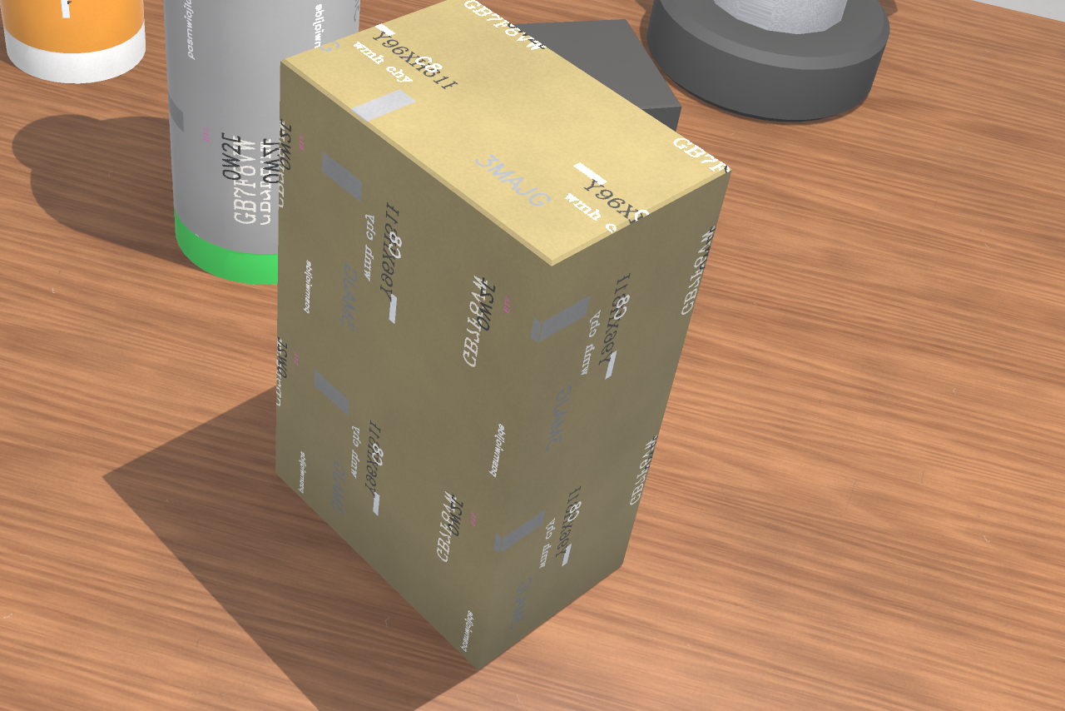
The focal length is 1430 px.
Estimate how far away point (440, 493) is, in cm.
39.6
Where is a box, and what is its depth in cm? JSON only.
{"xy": [478, 310], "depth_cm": 34.5}
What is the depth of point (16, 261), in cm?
52.7
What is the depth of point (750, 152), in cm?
64.3
